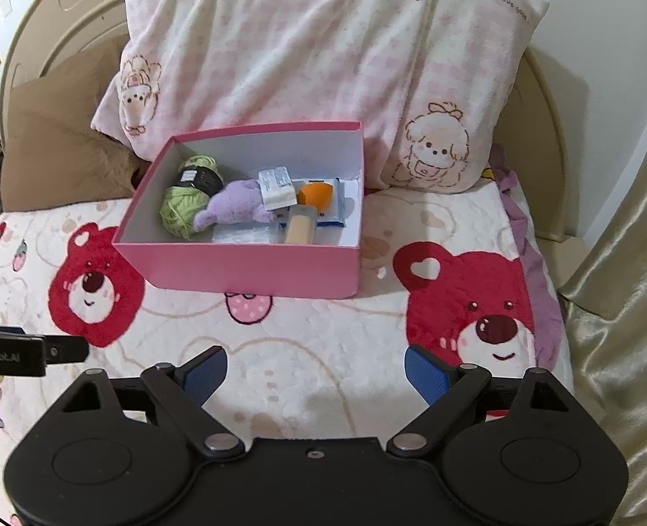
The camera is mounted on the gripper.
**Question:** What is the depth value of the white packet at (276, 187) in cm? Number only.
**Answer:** 38.7

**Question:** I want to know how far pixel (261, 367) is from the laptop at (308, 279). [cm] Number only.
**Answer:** Not visible

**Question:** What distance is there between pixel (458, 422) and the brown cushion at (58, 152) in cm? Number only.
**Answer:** 74.2

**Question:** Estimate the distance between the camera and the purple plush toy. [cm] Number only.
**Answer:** 37.6

